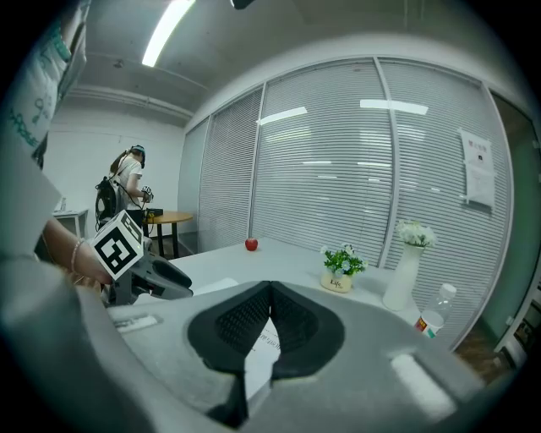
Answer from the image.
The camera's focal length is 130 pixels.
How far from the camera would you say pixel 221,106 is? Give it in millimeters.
1456 mm

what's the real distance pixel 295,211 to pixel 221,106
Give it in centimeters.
189.2 cm

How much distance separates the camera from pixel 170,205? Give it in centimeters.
231.3 cm

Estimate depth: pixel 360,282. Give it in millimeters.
487 mm

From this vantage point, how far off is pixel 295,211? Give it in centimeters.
98.2 cm

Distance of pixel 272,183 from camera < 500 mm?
No

